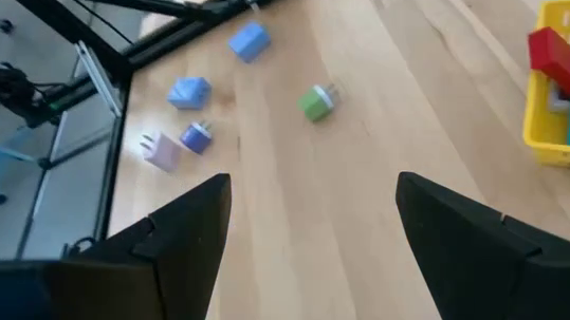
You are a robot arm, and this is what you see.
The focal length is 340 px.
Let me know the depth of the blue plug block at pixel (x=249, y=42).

About 53.3 centimeters.

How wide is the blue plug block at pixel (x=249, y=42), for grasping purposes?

About 5.6 centimeters.

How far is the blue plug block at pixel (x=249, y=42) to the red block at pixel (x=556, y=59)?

About 38.8 centimeters.

